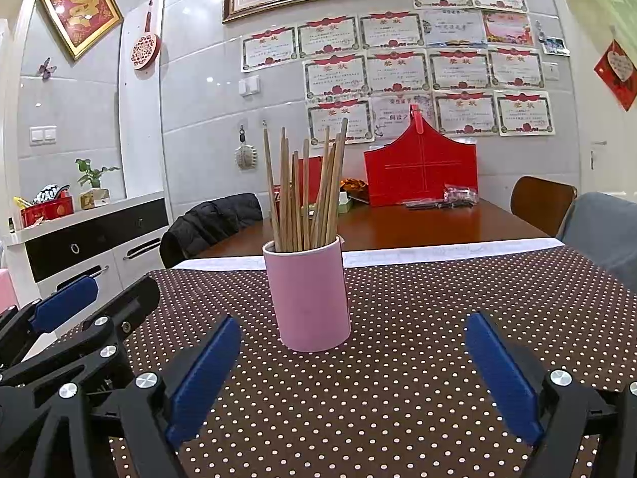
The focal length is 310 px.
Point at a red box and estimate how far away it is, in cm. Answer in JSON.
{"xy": [421, 171], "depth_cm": 108.0}
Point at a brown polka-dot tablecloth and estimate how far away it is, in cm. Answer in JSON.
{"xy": [378, 414], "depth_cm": 20.8}
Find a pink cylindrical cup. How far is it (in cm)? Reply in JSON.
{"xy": [308, 294], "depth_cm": 28.6}
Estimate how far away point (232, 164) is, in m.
1.364
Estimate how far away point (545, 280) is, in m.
0.377
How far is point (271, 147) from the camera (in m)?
1.324
